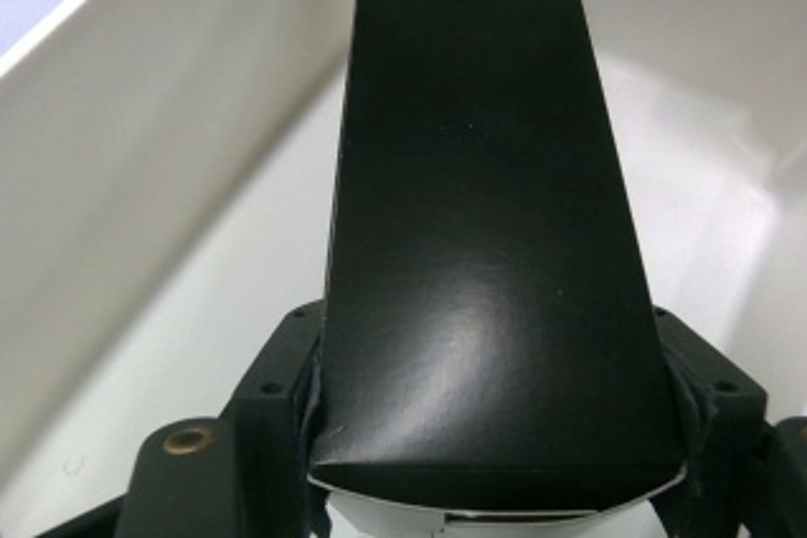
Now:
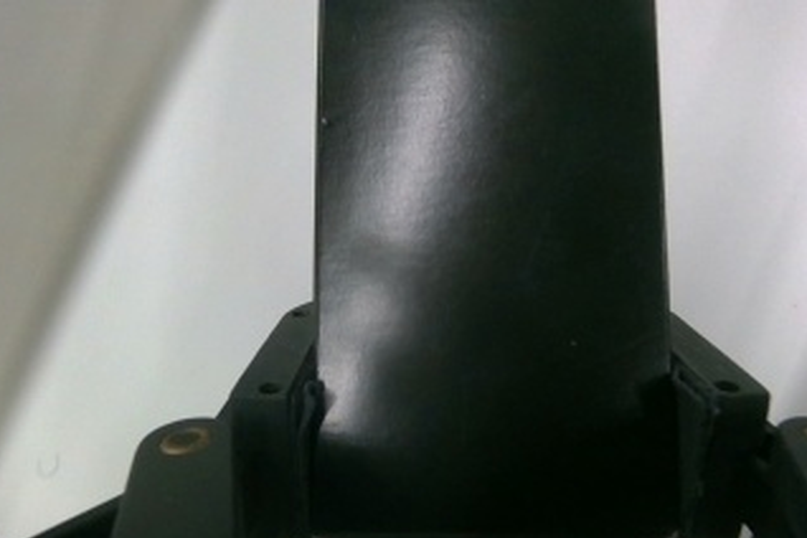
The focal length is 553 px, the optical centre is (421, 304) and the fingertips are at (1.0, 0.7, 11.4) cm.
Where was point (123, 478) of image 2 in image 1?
[127, 477]
